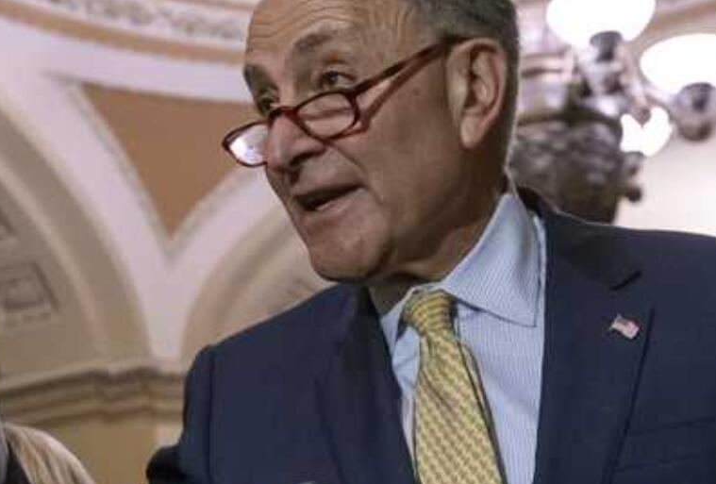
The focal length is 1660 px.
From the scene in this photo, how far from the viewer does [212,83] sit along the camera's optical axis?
27.1 feet

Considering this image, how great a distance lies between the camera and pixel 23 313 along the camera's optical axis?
27.4 ft

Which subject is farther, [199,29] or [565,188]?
[199,29]

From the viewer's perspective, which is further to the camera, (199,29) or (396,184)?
(199,29)

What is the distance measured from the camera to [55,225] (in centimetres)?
804

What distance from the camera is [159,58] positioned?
813 cm

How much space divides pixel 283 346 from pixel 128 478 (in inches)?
260

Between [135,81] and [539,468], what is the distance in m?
6.86

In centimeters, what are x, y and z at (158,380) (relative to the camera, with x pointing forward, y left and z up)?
(822, 99, -69)

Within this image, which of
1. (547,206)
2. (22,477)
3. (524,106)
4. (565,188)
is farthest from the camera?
(524,106)

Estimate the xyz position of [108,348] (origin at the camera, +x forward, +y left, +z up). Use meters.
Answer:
(8.25, 1.25, -0.53)

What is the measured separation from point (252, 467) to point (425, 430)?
17 centimetres

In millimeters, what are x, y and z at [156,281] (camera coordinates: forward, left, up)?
(8366, 1023, -201)

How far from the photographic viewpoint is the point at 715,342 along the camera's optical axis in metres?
1.46

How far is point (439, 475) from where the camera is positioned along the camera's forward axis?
144 cm

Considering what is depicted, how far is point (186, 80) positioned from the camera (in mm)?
8210

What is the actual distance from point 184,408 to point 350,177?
13.5 inches

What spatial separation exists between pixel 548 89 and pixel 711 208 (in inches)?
139

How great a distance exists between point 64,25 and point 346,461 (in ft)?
21.6

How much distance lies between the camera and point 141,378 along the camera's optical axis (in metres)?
8.17

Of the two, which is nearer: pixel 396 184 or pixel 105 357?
pixel 396 184

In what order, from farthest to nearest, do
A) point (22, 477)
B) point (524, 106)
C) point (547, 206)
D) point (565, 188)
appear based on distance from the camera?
point (524, 106) > point (565, 188) > point (547, 206) > point (22, 477)

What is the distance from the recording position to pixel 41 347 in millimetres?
8334
